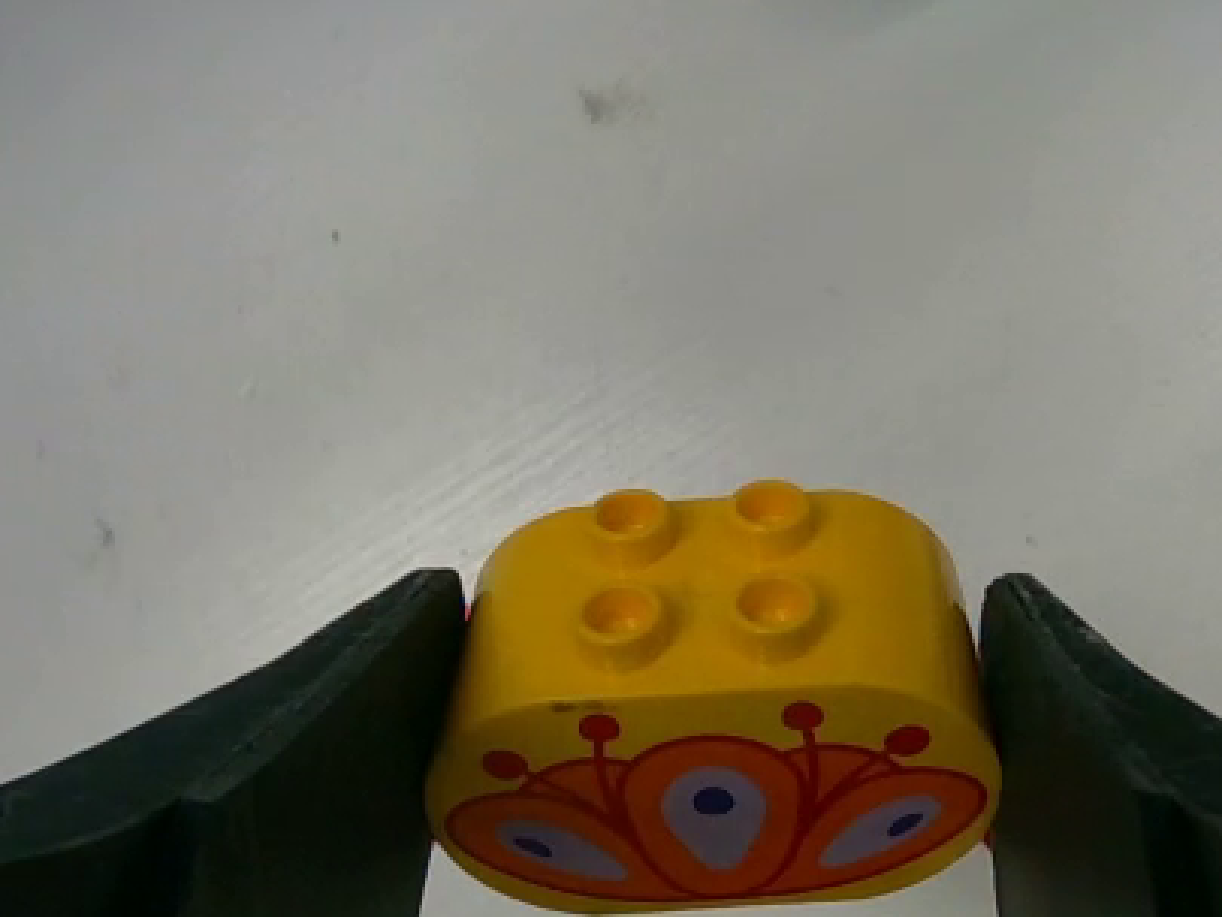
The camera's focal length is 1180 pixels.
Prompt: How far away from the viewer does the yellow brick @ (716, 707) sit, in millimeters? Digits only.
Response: 119

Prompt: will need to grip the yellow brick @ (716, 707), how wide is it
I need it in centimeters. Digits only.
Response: 5.5

